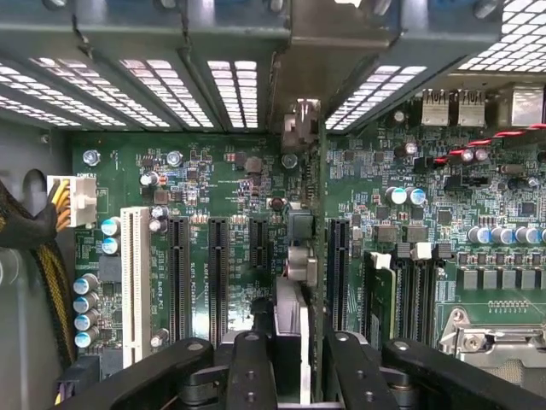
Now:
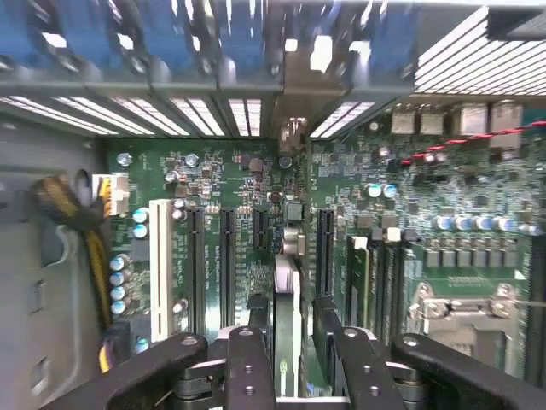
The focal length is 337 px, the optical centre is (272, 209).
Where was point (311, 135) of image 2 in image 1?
[325, 123]
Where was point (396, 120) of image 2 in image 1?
[427, 108]
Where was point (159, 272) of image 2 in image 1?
[132, 297]
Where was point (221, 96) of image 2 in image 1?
[194, 55]
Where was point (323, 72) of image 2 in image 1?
[356, 6]
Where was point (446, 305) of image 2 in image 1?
[486, 336]
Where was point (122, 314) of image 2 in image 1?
[88, 348]
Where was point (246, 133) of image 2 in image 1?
[241, 124]
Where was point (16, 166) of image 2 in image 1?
out of view
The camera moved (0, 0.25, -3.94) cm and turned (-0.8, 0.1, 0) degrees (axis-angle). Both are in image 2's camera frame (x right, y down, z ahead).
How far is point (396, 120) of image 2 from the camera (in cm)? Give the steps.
In image 1: (427, 108)
Lens distortion: small
With the camera's turn undone = (427, 108) rotated by (0.8, -0.1, 0) degrees = (427, 103)
Shift in x = 427 − 396 = 31 px
Pixels from centre = 427 − 272 = 155 px
Depth = (focal length × move right − pixels from centre × move ahead) / shift = (337 × 0 − 155 × (-3.94)) / 31 = (0 − (-610.7)) / 31 = 610.7 / 31 = 19.7 cm
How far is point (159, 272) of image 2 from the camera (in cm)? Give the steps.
In image 1: (132, 297)
Lens distortion: small
With the camera's turn undone = (132, 297) rotated by (0.8, -0.1, 0) degrees = (132, 292)
Shift in x = 132 − 159 = -27 px
Pixels from centre = 132 − 272 = -140 px
Depth = (focal length × move right − pixels from centre × move ahead) / shift = (337 × 0 − (-140) × (-3.94)) / (-27) = (0 − 551.6) / (-27) = -551.6 / (-27) = 20.4 cm
